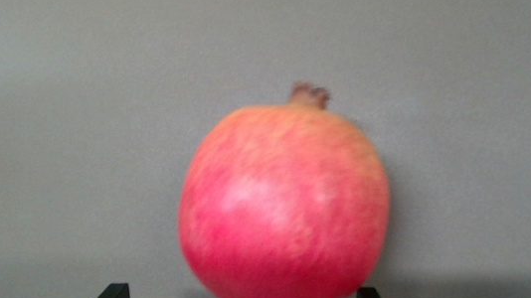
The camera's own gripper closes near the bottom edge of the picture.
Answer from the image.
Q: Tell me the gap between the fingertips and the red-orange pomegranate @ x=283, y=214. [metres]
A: 0.063
